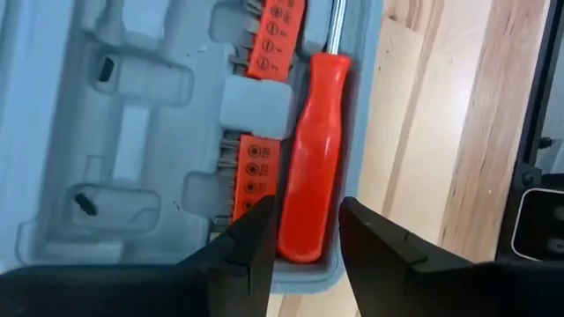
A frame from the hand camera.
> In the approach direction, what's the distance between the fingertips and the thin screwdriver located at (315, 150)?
0.012 meters.
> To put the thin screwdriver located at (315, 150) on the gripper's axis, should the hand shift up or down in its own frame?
Up.
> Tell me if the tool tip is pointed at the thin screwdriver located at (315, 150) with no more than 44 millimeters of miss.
Yes.
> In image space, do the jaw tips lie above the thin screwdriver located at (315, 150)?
No.
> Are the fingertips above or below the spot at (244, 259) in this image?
Above.
